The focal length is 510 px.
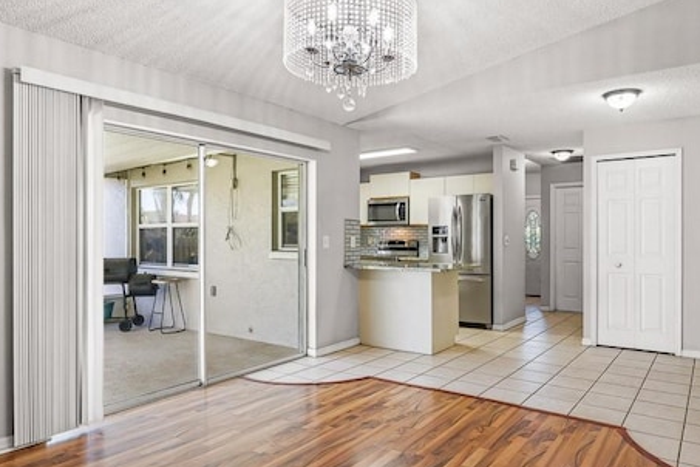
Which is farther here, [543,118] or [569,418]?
[543,118]

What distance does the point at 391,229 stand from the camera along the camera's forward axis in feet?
25.7

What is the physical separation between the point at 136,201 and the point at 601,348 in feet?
15.8

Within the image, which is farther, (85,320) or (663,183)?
(663,183)

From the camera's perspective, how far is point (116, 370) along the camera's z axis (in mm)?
3924

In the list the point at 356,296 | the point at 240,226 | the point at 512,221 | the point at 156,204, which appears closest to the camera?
the point at 156,204

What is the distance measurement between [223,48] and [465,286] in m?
4.51

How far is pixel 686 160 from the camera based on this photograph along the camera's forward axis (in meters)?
5.00

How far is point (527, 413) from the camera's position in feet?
11.4

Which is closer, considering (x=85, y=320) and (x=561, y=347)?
(x=85, y=320)

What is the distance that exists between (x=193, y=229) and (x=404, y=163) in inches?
187

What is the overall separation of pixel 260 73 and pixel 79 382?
253 centimetres

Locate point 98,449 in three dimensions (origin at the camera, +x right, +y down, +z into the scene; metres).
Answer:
(-1.45, 1.25, 3.02)

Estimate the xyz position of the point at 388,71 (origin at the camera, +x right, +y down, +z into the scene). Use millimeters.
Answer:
(221, -910, 2885)

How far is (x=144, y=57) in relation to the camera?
359 cm

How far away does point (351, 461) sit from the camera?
279cm

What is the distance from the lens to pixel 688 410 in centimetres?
348

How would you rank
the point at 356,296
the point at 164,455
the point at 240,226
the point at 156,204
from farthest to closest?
1. the point at 356,296
2. the point at 240,226
3. the point at 156,204
4. the point at 164,455

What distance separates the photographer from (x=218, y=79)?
13.3 ft

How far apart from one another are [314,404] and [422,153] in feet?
14.4

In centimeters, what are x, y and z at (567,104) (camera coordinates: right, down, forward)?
(199, -118, 459)

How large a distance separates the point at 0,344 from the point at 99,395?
0.69 metres

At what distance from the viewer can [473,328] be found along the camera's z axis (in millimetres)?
6739
